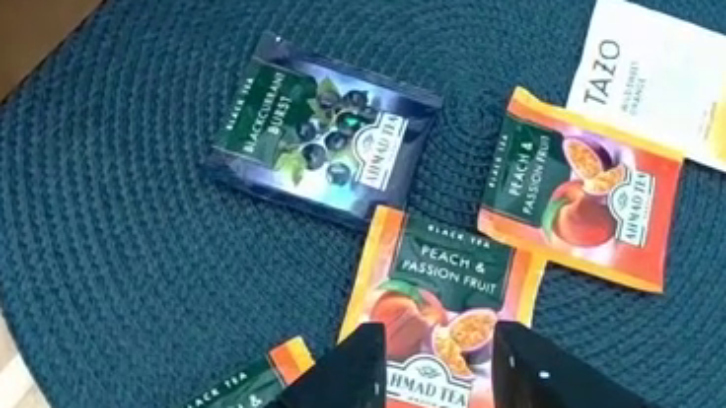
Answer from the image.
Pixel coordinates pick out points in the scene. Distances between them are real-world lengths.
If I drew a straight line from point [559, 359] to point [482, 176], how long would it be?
17 cm
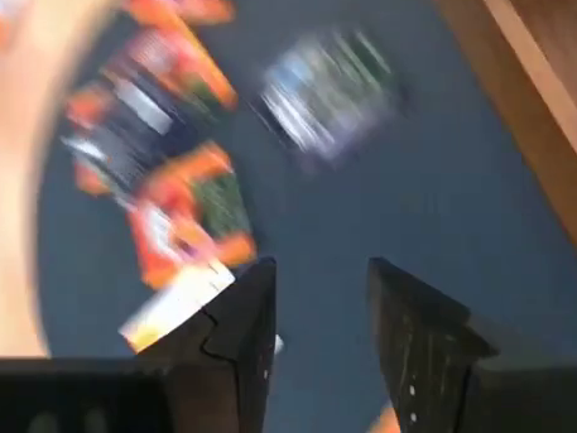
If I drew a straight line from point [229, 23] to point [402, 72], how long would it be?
11 cm
